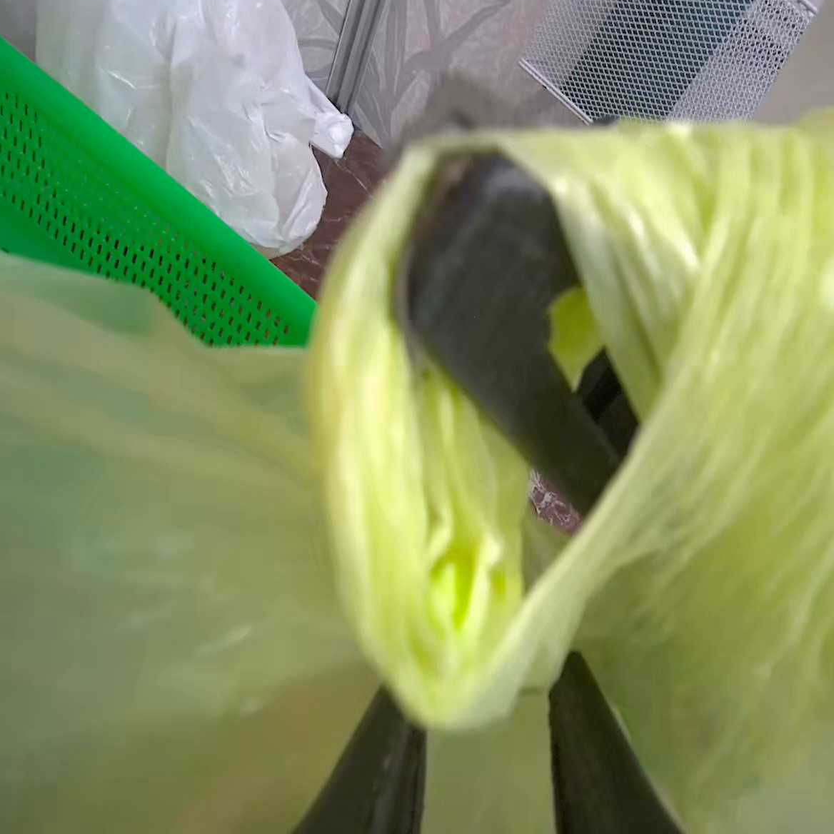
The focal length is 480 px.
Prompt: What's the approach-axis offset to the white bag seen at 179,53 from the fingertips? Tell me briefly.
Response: 0.307 metres from the fingertips.

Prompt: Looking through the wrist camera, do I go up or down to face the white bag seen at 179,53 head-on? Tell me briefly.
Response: Up.

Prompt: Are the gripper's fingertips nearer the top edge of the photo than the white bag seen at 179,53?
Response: No.

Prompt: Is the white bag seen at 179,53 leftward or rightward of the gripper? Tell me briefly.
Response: Left, as far as I can tell.

